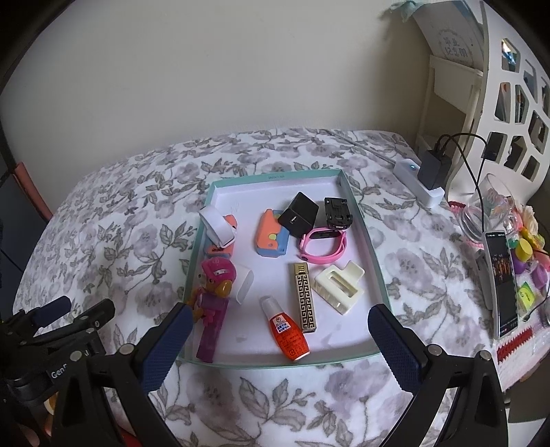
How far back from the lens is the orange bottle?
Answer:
about 0.198 m
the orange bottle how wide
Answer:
about 0.026 m
